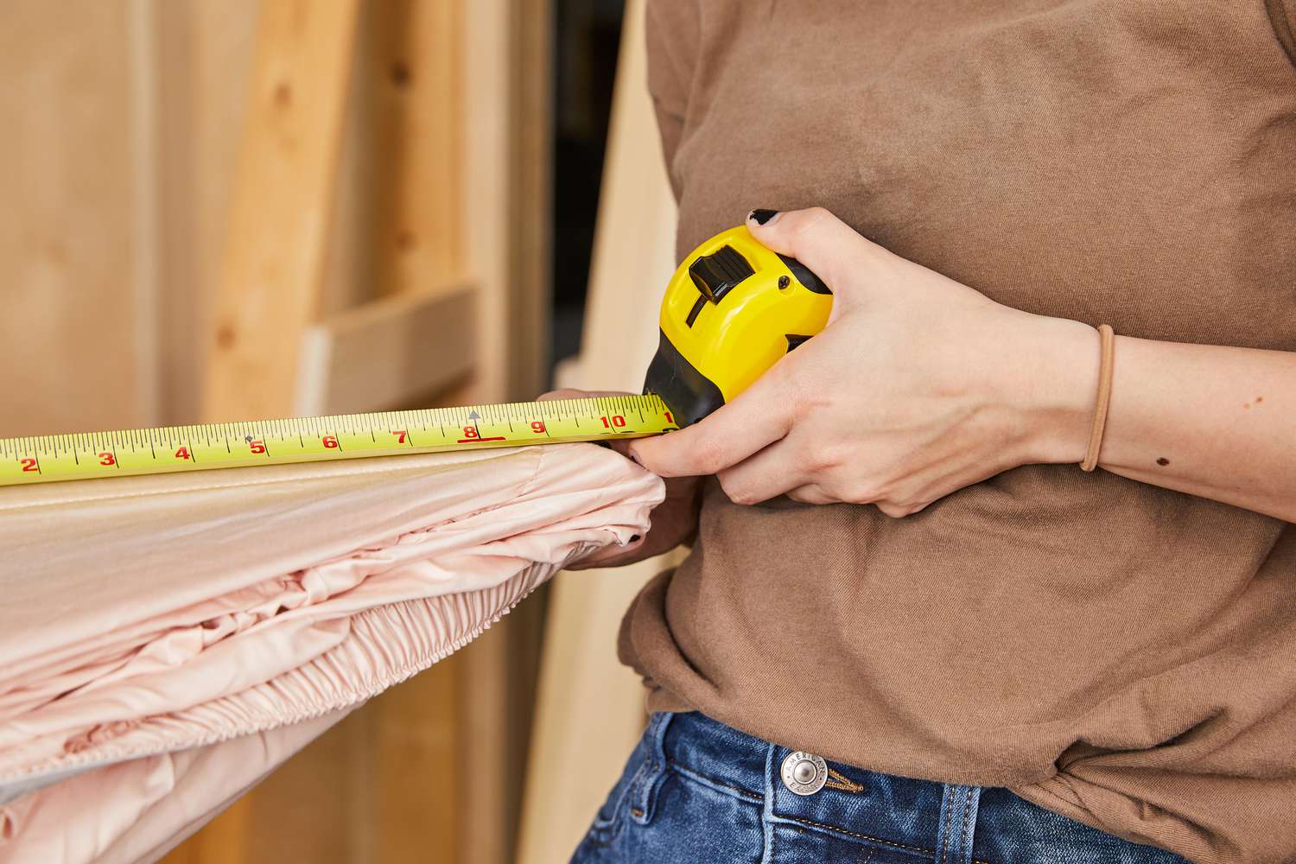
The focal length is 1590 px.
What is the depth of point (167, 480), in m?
0.612
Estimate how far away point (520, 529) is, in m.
0.612
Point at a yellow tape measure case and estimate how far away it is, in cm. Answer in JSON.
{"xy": [730, 321], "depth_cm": 59.0}
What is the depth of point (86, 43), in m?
1.179
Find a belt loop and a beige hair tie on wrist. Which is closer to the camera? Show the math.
Belt loop: at (651, 770), depth: about 65.8 cm
Beige hair tie on wrist: at (1101, 397), depth: about 55.1 cm
Depths: 55.1 < 65.8
Answer: beige hair tie on wrist
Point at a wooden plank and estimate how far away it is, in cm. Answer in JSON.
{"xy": [386, 352], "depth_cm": 110.3}
